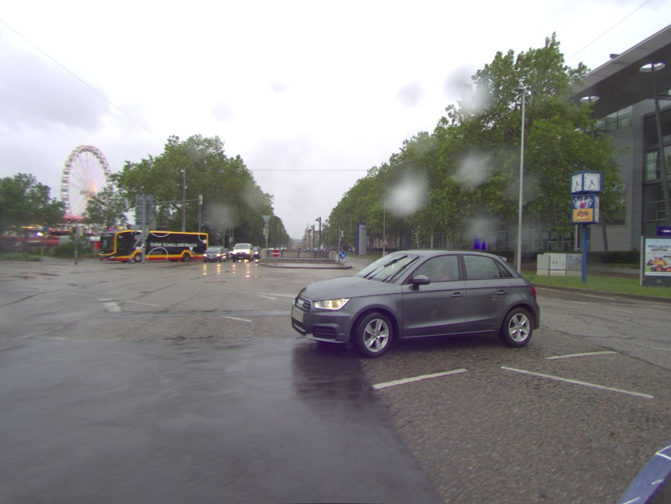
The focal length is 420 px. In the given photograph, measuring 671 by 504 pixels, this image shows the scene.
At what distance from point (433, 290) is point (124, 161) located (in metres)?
56.7

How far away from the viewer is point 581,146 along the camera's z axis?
30163 mm

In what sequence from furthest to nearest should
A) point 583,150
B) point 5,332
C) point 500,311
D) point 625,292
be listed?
point 583,150 → point 625,292 → point 5,332 → point 500,311

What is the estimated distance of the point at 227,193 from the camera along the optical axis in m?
63.7

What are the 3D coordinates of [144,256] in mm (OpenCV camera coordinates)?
(-19519, 438, 42540)

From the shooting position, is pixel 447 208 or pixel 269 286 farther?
pixel 447 208

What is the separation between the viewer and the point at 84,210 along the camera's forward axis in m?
48.7

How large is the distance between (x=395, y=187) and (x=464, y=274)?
5320cm

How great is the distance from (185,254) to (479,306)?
45.2 metres

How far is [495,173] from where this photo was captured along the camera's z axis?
31.6 m

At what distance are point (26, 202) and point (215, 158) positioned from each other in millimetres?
23225

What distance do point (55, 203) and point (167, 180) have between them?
546 inches

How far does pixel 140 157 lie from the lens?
51.6m

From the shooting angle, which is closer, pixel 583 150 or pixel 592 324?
pixel 592 324

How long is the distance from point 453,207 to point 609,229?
22.1 meters

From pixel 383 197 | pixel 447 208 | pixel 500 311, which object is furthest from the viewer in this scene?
pixel 383 197

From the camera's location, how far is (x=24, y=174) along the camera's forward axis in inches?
2022

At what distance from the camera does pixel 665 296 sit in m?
15.8

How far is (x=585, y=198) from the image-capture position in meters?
20.0

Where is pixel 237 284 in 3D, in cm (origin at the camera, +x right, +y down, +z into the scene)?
(-322, 101, 1366)

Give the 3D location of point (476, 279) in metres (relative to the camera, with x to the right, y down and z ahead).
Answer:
(2.07, 0.39, 6.11)

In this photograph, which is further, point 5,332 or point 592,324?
point 592,324

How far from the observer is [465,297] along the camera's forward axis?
19.4 ft
